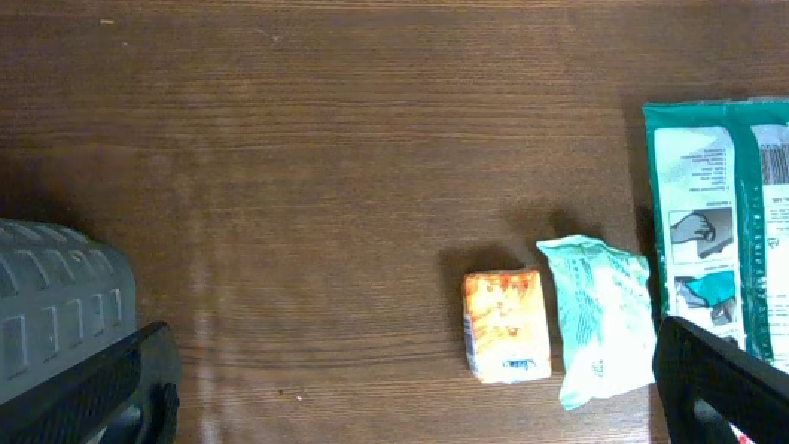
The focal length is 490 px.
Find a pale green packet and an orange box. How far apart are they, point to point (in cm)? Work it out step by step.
Pale green packet: pixel (605, 310), depth ≈ 32.0 cm
Orange box: pixel (505, 316), depth ≈ 33.5 cm
Offset in the image plane ≈ 6.4 cm
Depth offset = 33.5 − 32.0 = 1.5 cm
Total distance = √(offset in the image plane² + depth offset²) = √(6.4² + 1.5²) = 6.6 cm
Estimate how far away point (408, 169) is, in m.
0.365
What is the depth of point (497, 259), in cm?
36.4
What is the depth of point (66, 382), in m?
0.068
